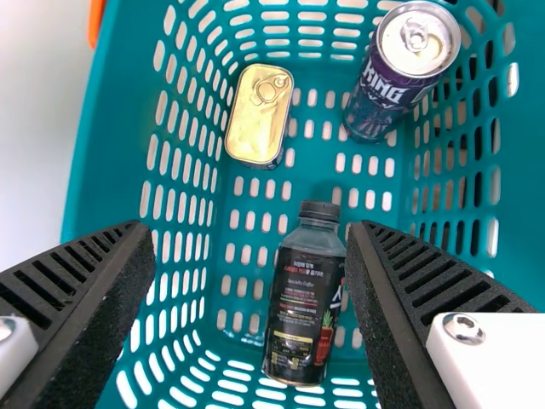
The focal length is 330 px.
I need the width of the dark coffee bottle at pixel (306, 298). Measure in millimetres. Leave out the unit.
61
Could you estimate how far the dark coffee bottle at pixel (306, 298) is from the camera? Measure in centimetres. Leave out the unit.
28.9
